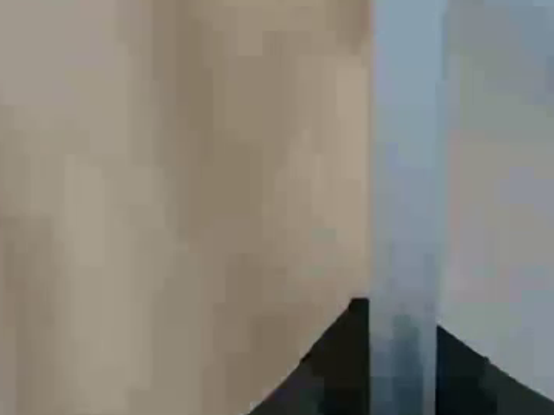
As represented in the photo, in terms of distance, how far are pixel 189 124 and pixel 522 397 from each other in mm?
208

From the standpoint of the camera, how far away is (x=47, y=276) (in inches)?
9.22

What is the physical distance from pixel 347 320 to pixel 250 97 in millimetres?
173

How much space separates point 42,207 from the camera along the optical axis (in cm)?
24.1

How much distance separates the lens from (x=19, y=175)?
245 mm

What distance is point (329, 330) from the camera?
0.281 ft

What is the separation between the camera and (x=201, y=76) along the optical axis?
0.25 metres

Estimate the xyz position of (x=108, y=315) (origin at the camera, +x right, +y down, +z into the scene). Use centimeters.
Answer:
(-7.3, 4.8, 22.8)

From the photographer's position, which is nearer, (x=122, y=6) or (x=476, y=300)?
(x=476, y=300)

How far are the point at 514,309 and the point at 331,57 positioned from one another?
5.76 inches

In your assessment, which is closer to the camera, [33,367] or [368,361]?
[368,361]

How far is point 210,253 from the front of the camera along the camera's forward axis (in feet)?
0.76

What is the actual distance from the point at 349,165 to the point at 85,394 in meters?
0.15

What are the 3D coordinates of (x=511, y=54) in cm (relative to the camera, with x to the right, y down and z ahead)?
(11.0, -7.2, 22.8)

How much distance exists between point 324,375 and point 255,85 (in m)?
0.20

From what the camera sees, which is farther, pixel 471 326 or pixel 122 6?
pixel 122 6

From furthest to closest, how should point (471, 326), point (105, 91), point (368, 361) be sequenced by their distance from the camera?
point (105, 91) → point (471, 326) → point (368, 361)

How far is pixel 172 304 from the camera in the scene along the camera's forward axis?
0.23 metres

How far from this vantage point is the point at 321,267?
225 mm

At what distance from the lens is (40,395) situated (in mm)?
223

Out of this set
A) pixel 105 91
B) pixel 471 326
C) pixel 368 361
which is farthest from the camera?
pixel 105 91

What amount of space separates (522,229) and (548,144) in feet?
0.14

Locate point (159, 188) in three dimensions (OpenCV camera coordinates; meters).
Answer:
(-0.053, -0.008, 0.239)
